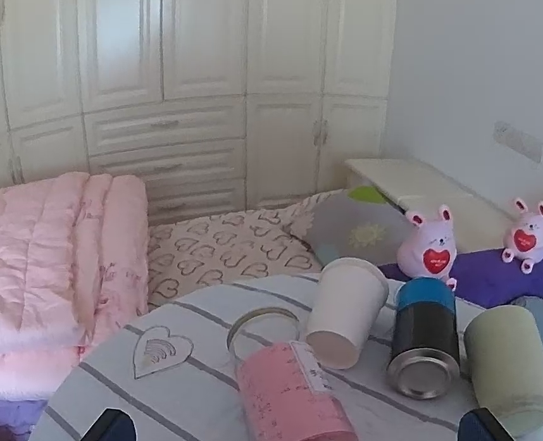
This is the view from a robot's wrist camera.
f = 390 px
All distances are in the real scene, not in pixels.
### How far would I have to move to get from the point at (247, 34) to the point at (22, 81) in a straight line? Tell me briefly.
Approximately 1.09 metres.

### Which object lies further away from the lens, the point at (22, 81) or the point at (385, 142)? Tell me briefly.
Farther: the point at (385, 142)

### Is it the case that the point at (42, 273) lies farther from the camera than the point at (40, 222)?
no

